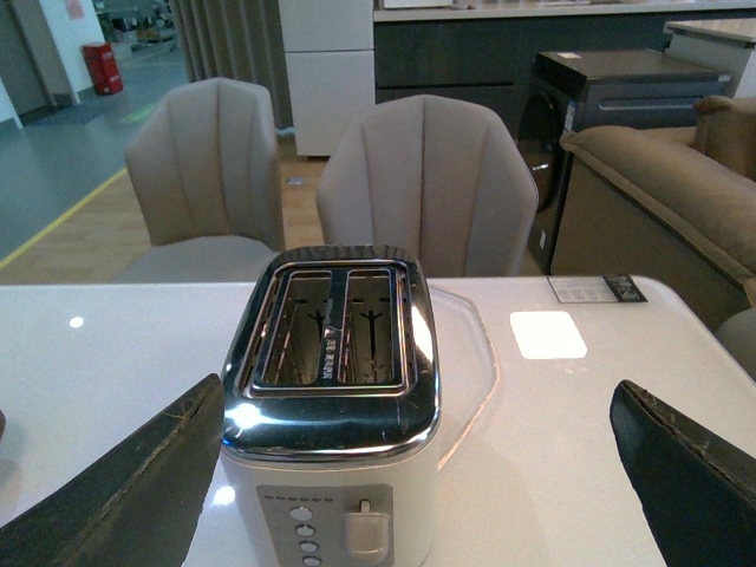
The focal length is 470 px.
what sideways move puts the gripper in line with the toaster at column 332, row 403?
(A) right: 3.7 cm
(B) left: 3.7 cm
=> (B)
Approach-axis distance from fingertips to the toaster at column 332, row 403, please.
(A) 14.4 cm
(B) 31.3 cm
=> (A)
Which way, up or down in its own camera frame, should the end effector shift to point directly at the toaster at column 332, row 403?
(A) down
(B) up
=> (A)
